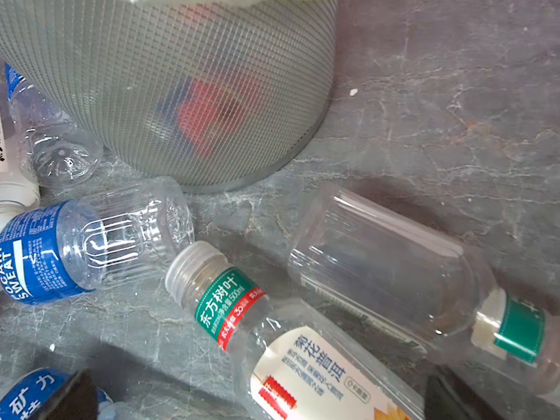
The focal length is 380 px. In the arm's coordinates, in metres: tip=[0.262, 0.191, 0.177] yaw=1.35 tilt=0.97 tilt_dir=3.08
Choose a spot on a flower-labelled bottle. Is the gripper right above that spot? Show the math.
Flower-labelled bottle: pixel (330, 402)
Going straight down, the gripper lands at: (299, 389)
Offset right in the picture ≈ 0.013 m
Offset up in the picture ≈ -0.005 m
Picture right, in the arm's axes = (cos(yaw), sin(yaw)) = (cos(1.35), sin(1.35)) = (0.219, 0.976)
Picture up, in the arm's axes = (-sin(yaw), cos(yaw)) = (-0.976, 0.219)
Move = offset right · picture right + offset up · picture up = 0.013 · (0.219, 0.976) + (-0.005) · (-0.976, 0.219) = (0.008, 0.012) m
Target = tip + move = (0.262, 0.191) + (0.008, 0.012) = (0.270, 0.203) m
Length of the move = √(0.008² + 0.012²) = 0.014 m
Lined up (within 0.02 m)? 0.014 < 0.02, so yes
